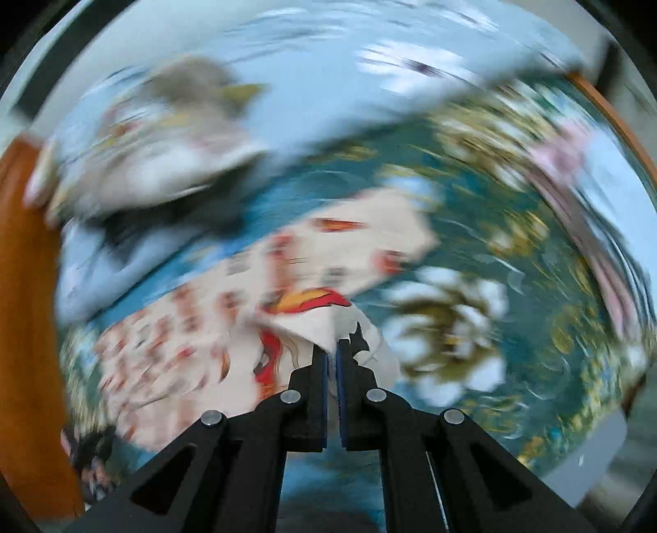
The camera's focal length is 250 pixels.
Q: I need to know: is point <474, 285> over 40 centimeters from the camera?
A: no
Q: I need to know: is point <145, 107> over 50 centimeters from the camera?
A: no
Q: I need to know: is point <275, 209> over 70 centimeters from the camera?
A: no
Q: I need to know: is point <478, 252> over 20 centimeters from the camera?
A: yes
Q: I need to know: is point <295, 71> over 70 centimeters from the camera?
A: no
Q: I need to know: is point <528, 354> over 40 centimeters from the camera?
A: no
